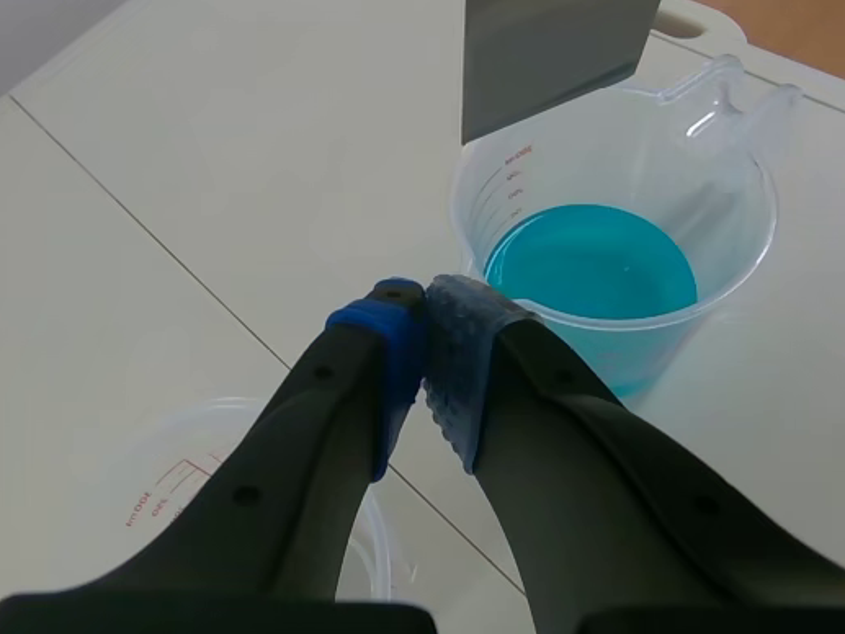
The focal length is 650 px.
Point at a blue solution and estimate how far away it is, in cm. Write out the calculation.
Pixel: (587, 262)
Opposite edges: (487, 261), (687, 261)
Size in the image = 687 - 487 = 200 px
Real size ~ 7.4 cm
Depth = focal length * real size / size in the image = 650 * 7.4 / 200 = 24.1 cm
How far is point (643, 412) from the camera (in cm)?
24.6
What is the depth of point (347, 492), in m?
0.089
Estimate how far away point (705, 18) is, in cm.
34.4
